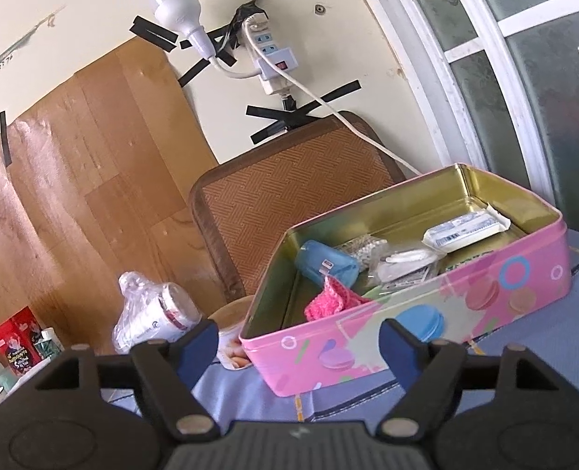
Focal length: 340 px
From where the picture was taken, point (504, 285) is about 22.8 cm away.
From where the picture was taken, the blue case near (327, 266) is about 42.5 cm away.
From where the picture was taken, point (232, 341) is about 36.7 cm away.
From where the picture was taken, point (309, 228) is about 55.3 cm away.
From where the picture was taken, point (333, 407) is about 25.7 cm away.
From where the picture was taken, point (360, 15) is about 59.5 cm away.
